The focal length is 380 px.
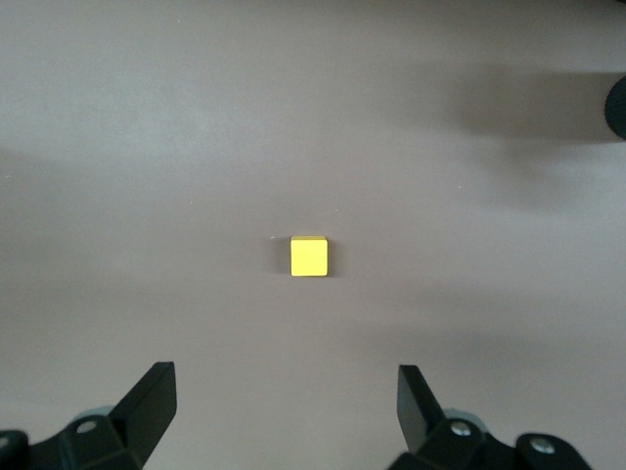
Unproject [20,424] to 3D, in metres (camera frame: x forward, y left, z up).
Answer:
(0.617, 0.485, -0.308)

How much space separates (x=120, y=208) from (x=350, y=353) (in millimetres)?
415

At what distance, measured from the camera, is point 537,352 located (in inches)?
22.91

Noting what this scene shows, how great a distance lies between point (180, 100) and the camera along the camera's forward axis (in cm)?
54.5

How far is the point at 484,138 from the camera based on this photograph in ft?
1.779

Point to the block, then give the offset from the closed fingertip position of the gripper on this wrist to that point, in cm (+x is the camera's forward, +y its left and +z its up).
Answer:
(310,256), offset (35.3, -0.4, 3.3)

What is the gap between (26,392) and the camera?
0.609 m

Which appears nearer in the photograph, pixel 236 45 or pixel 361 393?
pixel 236 45

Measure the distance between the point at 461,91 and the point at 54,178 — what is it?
0.612 m

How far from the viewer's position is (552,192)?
1.804 ft

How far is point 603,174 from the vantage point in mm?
545

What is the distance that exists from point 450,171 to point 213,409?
1.711ft

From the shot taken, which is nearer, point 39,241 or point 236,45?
point 236,45

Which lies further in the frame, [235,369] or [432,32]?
[235,369]

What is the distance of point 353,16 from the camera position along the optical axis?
52.5cm

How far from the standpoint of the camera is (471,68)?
530 mm

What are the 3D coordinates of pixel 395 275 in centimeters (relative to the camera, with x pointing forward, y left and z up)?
(57.1, -12.1, -5.9)

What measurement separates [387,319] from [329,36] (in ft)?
1.383
